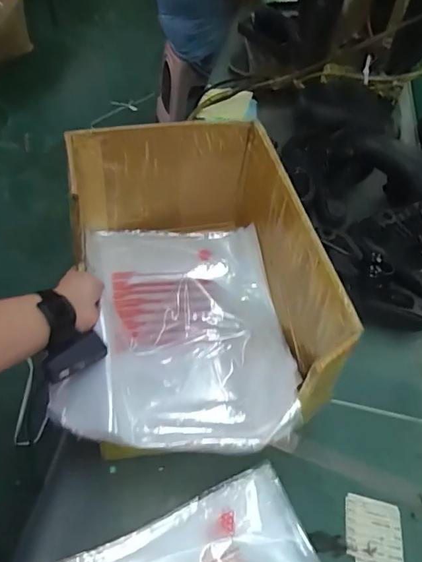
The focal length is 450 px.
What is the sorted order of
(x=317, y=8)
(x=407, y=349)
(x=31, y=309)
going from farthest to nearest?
(x=317, y=8) > (x=407, y=349) > (x=31, y=309)

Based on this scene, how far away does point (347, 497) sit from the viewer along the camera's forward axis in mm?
581

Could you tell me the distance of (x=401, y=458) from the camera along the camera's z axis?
2.020 feet

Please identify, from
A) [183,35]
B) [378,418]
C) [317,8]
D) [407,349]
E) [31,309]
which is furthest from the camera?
[183,35]

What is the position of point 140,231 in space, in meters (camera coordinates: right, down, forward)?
(-0.126, -0.087, 0.794)

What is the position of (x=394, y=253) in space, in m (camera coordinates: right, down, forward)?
(0.310, -0.046, 0.787)

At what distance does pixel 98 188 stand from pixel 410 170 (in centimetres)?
59.5

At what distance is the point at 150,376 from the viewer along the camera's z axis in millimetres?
558

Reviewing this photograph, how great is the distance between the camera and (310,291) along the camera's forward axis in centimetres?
55.9

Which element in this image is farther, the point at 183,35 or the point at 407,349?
the point at 183,35

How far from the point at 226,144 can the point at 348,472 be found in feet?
1.66

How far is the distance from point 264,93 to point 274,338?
70.2cm

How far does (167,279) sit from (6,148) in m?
1.61

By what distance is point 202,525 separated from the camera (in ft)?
1.74

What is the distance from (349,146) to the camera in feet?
2.92

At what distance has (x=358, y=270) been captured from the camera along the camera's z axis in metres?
0.70

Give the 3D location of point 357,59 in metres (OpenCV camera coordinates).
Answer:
(0.351, -0.536, 1.126)

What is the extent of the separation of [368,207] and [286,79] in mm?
372

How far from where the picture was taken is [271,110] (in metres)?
1.09

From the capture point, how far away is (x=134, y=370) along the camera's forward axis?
1.847 feet

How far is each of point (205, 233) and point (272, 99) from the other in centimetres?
48.4

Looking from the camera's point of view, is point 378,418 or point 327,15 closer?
point 378,418

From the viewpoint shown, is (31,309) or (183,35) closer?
(31,309)
